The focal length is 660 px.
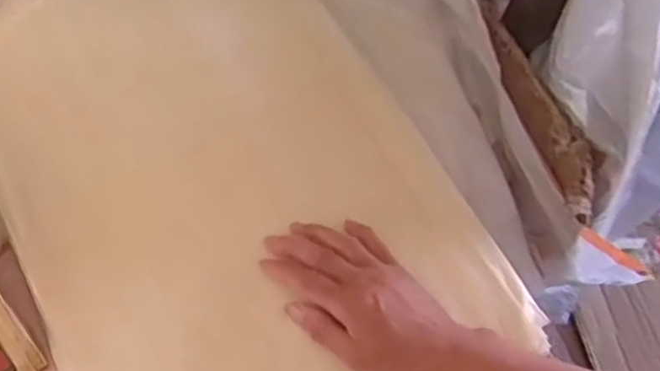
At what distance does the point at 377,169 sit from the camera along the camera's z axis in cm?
57.5

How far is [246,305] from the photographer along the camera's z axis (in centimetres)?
49.3

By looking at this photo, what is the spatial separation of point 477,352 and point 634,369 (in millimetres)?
682

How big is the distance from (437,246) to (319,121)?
14.5 centimetres

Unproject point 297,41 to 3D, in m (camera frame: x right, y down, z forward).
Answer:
(-0.033, -0.128, 0.618)

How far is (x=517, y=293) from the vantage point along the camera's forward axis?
0.529m

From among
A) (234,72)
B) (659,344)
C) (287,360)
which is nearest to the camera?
(287,360)

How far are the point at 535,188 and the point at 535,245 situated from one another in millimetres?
81

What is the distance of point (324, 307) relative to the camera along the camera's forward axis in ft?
1.539

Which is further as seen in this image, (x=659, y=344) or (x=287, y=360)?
(x=659, y=344)

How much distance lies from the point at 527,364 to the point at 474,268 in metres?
0.111

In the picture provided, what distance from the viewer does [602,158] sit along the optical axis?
580 mm

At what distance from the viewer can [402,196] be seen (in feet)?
1.862

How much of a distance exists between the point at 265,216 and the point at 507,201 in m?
0.235

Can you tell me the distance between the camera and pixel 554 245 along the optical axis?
661 mm

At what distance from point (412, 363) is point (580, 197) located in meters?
0.210

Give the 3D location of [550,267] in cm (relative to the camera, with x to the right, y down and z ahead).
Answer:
(20.8, 8.3, 68.0)

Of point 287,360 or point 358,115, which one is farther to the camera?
point 358,115

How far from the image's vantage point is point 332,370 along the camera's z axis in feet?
1.564

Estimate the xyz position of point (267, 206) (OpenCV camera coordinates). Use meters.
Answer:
(-0.053, 0.018, 0.540)

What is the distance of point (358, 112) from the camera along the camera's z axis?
0.592 m

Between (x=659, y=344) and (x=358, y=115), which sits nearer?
(x=358, y=115)

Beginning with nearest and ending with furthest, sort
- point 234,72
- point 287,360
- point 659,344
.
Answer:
point 287,360
point 234,72
point 659,344
